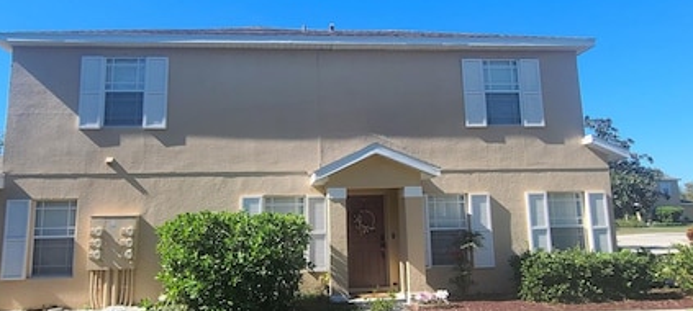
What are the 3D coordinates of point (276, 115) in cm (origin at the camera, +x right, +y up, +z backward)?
(-157, 89, -1048)

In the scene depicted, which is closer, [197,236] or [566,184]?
[197,236]

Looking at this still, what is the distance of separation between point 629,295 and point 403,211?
15.2 ft

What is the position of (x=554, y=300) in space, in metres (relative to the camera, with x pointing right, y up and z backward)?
(3.95, -2.77, -9.41)

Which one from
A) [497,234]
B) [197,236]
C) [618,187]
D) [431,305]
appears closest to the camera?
[197,236]

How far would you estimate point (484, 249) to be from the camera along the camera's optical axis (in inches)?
411

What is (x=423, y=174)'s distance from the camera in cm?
1018

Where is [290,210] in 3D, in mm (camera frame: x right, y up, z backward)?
(-1214, -1177, -10195)

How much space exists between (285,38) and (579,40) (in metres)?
6.67

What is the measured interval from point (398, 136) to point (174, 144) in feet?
16.1

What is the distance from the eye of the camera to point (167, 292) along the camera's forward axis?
23.9ft

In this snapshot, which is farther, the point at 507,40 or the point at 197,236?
the point at 507,40

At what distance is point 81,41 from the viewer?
9824 mm

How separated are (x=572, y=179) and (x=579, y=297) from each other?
2.84m

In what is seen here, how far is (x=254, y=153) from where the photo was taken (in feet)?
33.6

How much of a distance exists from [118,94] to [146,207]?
2.55 meters

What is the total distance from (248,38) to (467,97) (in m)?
5.12

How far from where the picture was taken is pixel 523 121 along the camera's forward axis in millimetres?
11208

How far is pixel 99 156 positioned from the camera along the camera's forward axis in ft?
31.9

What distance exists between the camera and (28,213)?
30.2 ft

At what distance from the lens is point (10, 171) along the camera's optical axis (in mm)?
9335

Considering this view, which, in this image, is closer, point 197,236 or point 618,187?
point 197,236

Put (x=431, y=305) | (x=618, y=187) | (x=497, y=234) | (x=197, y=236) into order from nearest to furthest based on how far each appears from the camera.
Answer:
(x=197, y=236) → (x=431, y=305) → (x=497, y=234) → (x=618, y=187)
